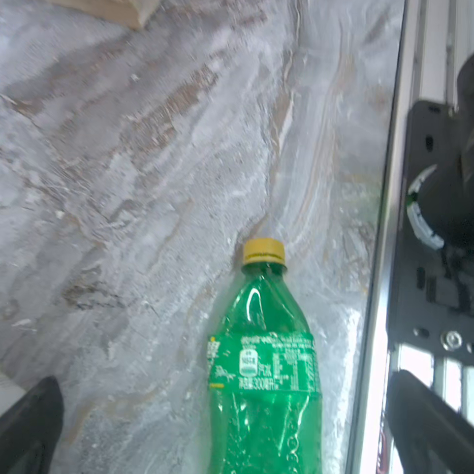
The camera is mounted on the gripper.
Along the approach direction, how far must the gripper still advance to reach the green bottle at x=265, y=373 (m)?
0.067 m

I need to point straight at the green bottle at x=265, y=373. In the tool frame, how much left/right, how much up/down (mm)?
right 25 mm; down 80 mm

